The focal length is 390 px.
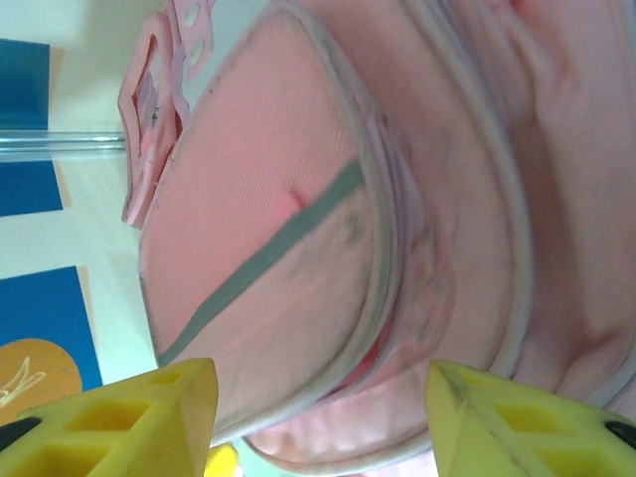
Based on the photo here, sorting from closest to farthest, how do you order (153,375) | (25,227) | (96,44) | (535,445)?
(535,445)
(153,375)
(96,44)
(25,227)

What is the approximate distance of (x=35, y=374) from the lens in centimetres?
64.8

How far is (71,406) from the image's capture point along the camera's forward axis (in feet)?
0.222

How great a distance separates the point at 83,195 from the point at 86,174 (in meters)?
0.043

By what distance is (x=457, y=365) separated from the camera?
0.087 metres

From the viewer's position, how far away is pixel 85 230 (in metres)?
0.739

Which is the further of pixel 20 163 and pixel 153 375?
pixel 20 163

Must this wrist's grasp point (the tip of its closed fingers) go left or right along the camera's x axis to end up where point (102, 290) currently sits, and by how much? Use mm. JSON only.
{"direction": "left", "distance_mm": 404}

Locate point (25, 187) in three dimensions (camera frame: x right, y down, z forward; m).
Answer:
(-0.526, -0.093, 0.699)

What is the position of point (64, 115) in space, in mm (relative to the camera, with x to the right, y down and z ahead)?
(-436, -212, 668)

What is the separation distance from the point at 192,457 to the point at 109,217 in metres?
0.793

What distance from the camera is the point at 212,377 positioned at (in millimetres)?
91

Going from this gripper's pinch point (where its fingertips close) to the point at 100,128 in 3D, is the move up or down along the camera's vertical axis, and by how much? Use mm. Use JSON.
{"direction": "up", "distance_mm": 243}

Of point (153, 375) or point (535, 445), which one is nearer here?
point (535, 445)

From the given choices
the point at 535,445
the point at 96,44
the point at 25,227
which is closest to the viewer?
the point at 535,445

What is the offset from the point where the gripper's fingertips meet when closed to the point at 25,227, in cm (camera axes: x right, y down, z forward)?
(-51.8, -5.4, 59.2)

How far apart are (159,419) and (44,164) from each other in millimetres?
833

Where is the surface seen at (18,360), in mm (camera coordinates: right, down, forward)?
(-493, 202, 640)

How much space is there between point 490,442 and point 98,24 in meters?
0.607

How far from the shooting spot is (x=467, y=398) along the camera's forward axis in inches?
2.80

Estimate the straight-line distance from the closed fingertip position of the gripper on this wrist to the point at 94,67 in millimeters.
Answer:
640

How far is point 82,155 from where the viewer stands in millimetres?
762

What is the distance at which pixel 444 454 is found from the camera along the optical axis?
81 millimetres

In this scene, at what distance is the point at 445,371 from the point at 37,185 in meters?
0.836

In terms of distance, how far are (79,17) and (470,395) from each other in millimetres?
593

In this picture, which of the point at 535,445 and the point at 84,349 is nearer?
the point at 535,445

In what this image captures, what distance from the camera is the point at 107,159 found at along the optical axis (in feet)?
2.591
